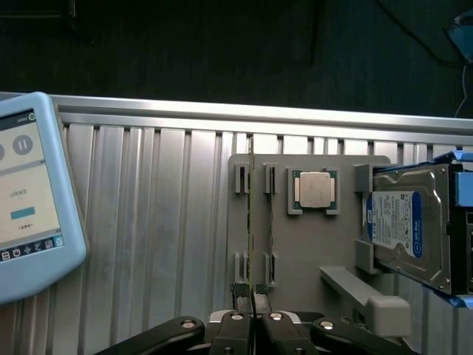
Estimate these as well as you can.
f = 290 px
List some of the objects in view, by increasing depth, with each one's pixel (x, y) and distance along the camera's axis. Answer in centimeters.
light blue tablet: [43, 238], 32.9 cm
CPU processor: [312, 190], 35.5 cm

